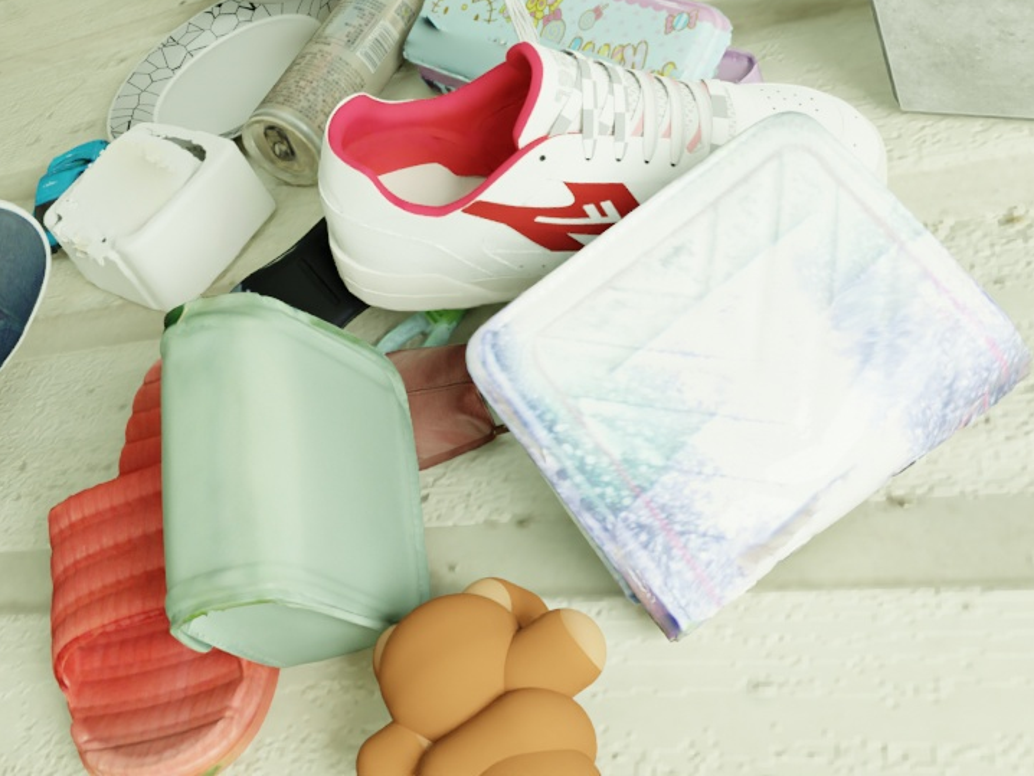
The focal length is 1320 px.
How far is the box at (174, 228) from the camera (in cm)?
75.2
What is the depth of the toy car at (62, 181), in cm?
85.7
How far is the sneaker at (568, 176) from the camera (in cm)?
54.5
